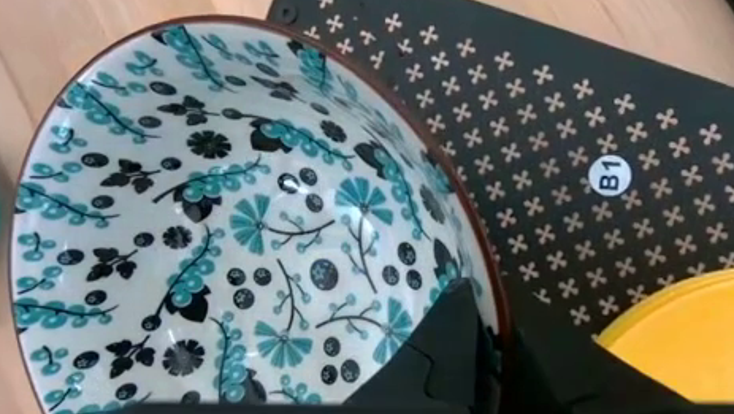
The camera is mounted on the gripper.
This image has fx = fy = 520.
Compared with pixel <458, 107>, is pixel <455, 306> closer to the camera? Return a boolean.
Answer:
True
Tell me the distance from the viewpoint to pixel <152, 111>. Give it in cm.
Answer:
15.3 cm.
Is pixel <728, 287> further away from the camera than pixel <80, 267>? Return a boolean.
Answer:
False
